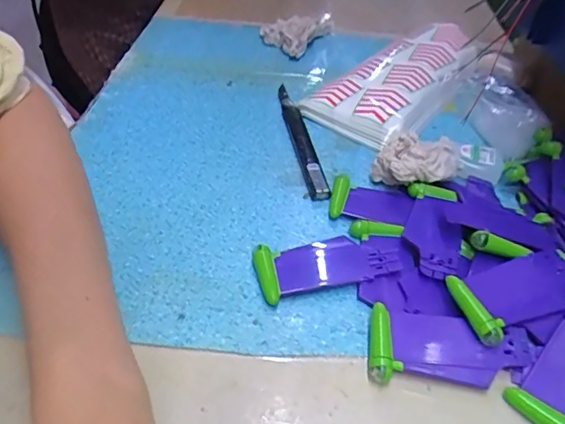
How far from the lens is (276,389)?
258 millimetres

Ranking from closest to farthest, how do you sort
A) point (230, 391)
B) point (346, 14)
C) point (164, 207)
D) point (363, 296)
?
1. point (230, 391)
2. point (363, 296)
3. point (164, 207)
4. point (346, 14)

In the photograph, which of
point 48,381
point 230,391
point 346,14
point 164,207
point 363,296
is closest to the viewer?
point 48,381

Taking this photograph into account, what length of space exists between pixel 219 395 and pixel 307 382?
0.157 ft

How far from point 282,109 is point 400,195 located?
0.140 metres

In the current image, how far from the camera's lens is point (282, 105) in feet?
1.447

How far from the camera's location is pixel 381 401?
0.257m

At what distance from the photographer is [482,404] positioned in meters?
0.259

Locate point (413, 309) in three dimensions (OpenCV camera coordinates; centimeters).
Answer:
(7.8, 5.8, 28.7)

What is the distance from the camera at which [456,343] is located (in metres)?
0.271

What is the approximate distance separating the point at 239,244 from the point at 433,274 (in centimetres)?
12.8

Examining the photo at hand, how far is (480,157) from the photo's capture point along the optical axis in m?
0.382

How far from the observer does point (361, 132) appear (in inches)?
16.36

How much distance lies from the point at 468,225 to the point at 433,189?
5.2cm

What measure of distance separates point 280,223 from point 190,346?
11.0 cm

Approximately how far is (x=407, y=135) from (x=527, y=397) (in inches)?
7.56

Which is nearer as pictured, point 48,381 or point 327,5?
point 48,381

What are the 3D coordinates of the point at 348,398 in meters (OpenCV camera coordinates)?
(0.035, 0.100, 0.257)

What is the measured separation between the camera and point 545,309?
0.933 feet

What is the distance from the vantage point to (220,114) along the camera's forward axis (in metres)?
0.429

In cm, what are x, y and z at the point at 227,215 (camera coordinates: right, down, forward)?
(-3.9, 0.3, 34.4)

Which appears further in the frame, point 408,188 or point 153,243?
point 408,188
